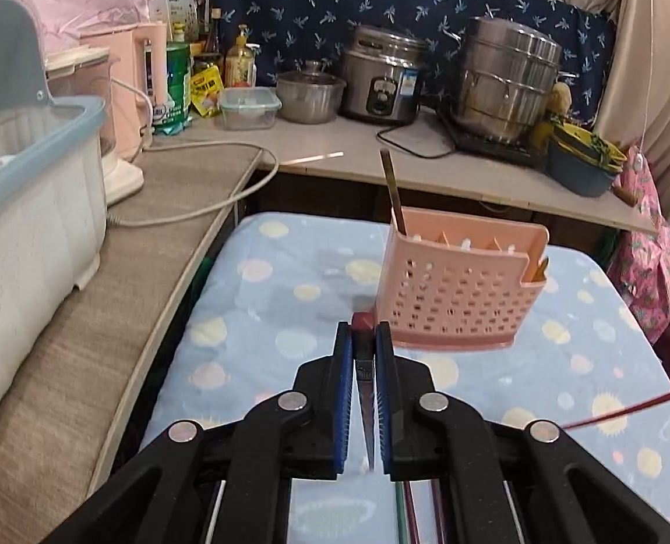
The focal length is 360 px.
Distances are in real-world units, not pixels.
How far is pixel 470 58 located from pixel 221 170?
2.218 feet

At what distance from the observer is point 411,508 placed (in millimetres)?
261

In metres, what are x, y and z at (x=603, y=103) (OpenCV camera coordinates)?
(0.940, -0.575, 0.892)

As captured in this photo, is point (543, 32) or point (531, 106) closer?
point (531, 106)

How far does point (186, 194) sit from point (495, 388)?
1.596 feet

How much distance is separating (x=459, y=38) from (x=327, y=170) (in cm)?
75.4

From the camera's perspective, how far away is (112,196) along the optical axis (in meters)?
0.434

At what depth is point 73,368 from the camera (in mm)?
253

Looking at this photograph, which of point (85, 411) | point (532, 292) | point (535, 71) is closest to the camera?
point (85, 411)

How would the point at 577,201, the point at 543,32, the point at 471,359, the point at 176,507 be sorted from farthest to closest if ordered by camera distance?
1. the point at 543,32
2. the point at 577,201
3. the point at 471,359
4. the point at 176,507

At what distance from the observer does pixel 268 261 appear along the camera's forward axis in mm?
499

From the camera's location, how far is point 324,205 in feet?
2.757

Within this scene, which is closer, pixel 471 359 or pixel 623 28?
pixel 471 359

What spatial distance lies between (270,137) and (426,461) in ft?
2.607

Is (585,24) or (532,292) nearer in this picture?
(532,292)

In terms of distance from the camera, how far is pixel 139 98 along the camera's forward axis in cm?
51.8

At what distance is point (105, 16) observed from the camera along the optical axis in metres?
0.494

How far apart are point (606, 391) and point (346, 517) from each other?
358 millimetres

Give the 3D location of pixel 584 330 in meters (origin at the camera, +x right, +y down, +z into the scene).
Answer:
(0.366, 0.096, 0.435)

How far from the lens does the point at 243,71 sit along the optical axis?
2.954 ft

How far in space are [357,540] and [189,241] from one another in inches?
14.47

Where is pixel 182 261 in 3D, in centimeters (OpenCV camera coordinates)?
(-17.5, -0.9, 38.4)

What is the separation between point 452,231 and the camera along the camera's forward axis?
375 millimetres
